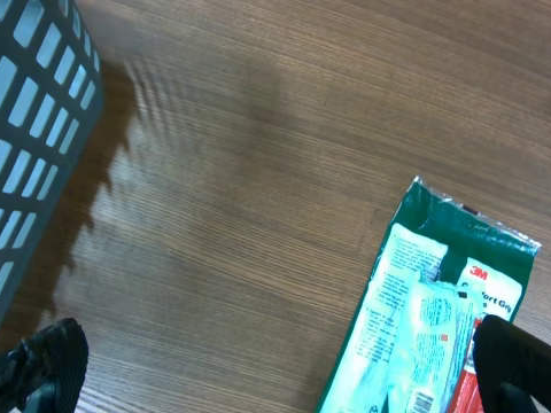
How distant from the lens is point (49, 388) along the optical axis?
8.0 cm

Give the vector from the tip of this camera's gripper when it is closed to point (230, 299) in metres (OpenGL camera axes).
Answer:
(-0.038, -0.044, -0.217)

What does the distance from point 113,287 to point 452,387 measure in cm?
27.9

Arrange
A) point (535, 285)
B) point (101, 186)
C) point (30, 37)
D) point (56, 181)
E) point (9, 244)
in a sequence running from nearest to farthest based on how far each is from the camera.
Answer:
point (30, 37) → point (9, 244) → point (56, 181) → point (101, 186) → point (535, 285)

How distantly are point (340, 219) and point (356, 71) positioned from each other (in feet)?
0.46

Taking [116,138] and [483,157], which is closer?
[116,138]

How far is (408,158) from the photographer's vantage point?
34.1cm

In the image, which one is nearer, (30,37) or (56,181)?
(30,37)

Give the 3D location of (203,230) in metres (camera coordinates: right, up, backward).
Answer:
(-0.061, -0.020, -0.318)

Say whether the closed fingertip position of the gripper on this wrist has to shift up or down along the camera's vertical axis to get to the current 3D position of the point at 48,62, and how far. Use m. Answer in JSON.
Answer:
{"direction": "up", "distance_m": 0.115}

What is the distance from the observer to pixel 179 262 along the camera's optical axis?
0.31 metres

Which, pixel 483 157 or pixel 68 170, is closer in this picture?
pixel 68 170

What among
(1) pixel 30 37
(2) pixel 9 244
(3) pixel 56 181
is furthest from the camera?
(3) pixel 56 181

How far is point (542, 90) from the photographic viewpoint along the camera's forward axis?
1.185 feet

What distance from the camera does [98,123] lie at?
323 mm

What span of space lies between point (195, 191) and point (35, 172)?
4.71 inches

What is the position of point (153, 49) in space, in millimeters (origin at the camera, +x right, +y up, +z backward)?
(-110, 141, -334)

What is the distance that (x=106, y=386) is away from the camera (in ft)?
0.97

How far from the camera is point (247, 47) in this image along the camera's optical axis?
34.2 cm

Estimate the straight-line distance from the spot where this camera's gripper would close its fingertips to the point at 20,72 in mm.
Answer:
188

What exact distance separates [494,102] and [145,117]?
328 millimetres

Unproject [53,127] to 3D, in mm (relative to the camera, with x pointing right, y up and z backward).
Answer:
(-142, 50, -239)

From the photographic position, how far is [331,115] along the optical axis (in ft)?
1.11

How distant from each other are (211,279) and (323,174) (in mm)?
132

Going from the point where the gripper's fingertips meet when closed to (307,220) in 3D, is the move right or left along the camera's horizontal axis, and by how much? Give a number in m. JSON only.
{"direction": "right", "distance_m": 0.027}

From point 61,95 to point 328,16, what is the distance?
0.25 metres

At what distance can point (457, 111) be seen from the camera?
0.35m
